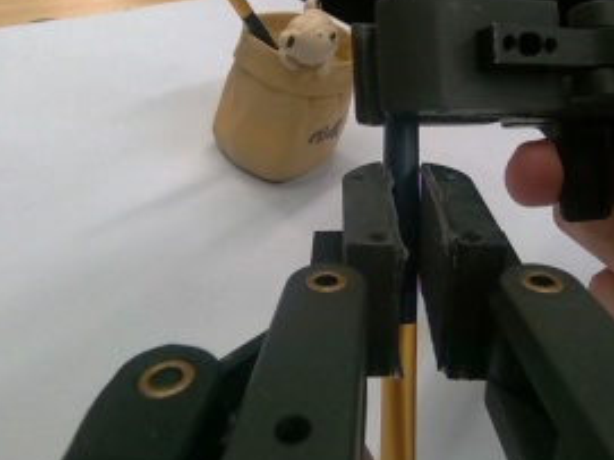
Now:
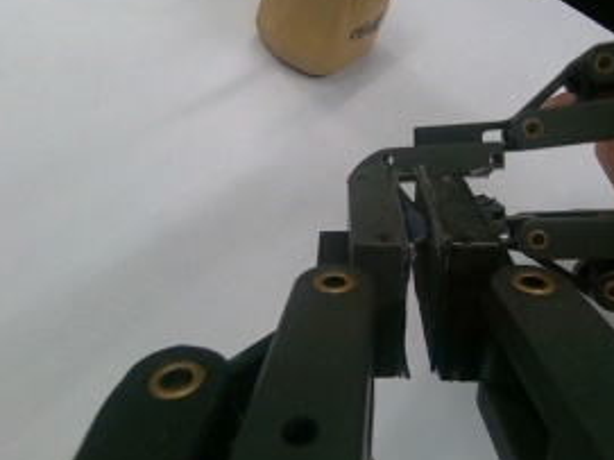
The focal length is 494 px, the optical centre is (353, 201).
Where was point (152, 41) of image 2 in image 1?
[101, 148]
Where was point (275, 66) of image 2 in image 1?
[231, 172]
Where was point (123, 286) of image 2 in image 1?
[25, 420]
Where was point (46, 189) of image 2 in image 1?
out of view
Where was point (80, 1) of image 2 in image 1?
[29, 109]
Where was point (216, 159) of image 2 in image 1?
[159, 266]
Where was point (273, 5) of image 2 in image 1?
[229, 111]
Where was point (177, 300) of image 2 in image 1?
hidden
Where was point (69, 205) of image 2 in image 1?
out of view
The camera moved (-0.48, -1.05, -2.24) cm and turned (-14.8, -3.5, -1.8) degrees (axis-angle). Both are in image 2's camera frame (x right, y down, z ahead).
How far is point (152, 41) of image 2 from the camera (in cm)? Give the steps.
Match in image 1: (101, 148)
Lens distortion: small
Without the rotation = (101, 148) rotated by (14.8, 3.5, 1.8) degrees = (127, 8)
Shift in y = 8 - 41 = -33 px
Pixels from centre = 8 - 201 = -193 px
Depth = (focal length * move down - pixels from centre * move ahead) / shift = (494 * (-1.05) - (-193) * (-2.24)) / (-33) = (-518.7 - 432.32) / (-33) = -951.02 / (-33) = 28.8 cm
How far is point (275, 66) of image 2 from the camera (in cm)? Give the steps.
Match in image 1: (231, 172)
Lens distortion: small
Without the rotation = (231, 172) rotated by (14.8, 3.5, 1.8) degrees = (260, 37)
Shift in y = 37 - 66 = -29 px
Pixels from centre = 37 - 201 = -164 px
Depth = (focal length * move down - pixels from centre * move ahead) / shift = (494 * (-1.05) - (-164) * (-2.24)) / (-29) = (-518.7 - 367.36) / (-29) = -886.06 / (-29) = 30.6 cm
